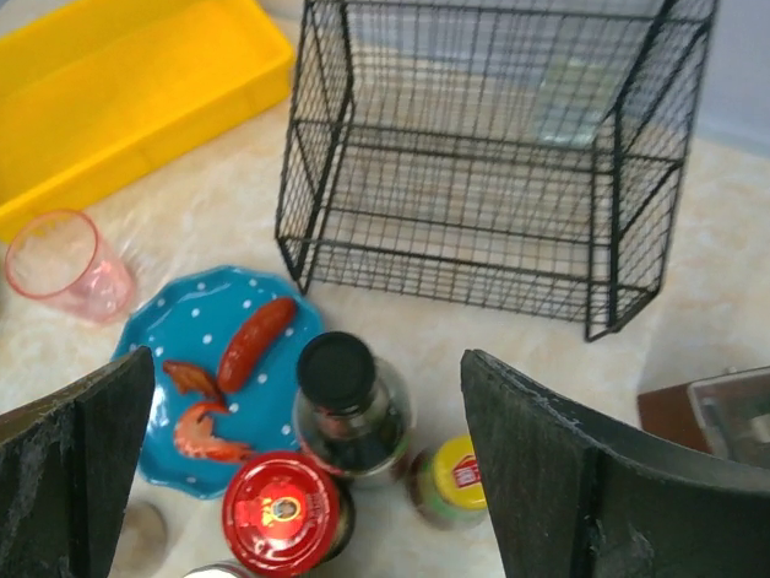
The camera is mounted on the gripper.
**When a scanner sweeps this picture from top to bottom, does it reach the bottle at (353, 415) later than the red-lidded jar?**
No.

**Which is safer from a crop that removes the top part of the photo, the bottle at (353, 415) or the red-lidded jar?**
The red-lidded jar.

